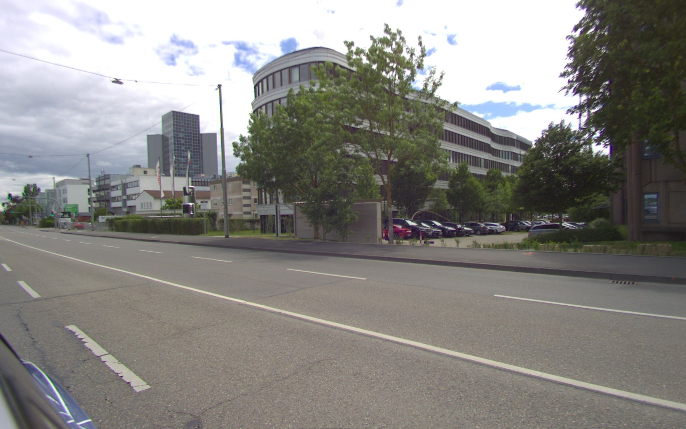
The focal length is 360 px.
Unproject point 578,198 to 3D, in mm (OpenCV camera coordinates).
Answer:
(17058, -1043, 25228)

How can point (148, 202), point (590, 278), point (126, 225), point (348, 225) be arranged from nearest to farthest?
point (590, 278) → point (348, 225) → point (126, 225) → point (148, 202)

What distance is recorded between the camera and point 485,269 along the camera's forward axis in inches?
388

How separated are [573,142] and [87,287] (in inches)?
1094

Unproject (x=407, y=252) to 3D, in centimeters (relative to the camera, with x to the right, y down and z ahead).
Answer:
(262, 141, 1338)

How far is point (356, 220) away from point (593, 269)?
11.8 m

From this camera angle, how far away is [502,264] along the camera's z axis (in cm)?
994

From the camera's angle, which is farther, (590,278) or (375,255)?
(375,255)

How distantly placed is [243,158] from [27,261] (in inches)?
460

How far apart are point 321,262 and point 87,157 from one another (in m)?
49.0

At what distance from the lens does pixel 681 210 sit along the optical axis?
19.5 metres

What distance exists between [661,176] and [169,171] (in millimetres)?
38788

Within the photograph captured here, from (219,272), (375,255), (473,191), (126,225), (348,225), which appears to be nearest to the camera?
(219,272)

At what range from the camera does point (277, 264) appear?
12.0 meters

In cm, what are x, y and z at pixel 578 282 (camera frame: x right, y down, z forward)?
(531, 148, 784)

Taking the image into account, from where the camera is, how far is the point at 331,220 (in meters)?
19.4

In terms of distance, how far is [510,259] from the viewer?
34.7ft

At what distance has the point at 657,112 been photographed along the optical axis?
13.3 m

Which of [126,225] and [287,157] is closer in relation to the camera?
[287,157]

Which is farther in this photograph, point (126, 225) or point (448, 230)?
point (126, 225)

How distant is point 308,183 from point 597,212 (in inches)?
1347

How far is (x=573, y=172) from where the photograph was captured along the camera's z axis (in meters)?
23.4

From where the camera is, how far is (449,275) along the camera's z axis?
30.1 ft
